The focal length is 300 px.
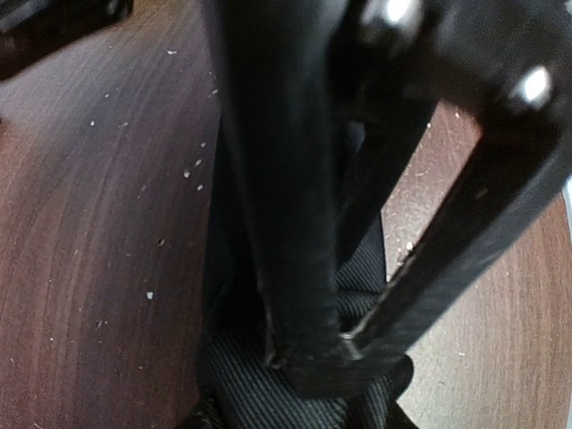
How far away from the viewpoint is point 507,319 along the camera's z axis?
0.102m

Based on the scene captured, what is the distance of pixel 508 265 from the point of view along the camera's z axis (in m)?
0.111

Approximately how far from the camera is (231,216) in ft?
0.378

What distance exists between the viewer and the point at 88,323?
0.334 feet

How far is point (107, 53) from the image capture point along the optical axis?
166 millimetres

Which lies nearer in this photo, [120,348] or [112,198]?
[120,348]

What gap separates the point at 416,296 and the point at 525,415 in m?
0.116

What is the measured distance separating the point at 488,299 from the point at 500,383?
3.7 cm

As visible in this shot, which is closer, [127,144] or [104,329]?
[104,329]

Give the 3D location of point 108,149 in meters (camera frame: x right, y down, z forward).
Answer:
(-0.096, -0.038, 0.133)

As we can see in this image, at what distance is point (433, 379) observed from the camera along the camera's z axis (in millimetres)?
95

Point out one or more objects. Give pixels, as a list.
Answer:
- ribbed black cloth (251, 393)

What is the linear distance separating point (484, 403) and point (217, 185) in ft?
0.473

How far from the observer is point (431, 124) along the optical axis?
0.138m

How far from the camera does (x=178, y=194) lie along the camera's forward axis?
0.403 feet

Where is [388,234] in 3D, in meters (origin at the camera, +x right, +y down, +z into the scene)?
(0.038, 0.004, 0.117)

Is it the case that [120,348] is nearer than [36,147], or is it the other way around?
[120,348]

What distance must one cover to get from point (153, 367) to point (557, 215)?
205 millimetres
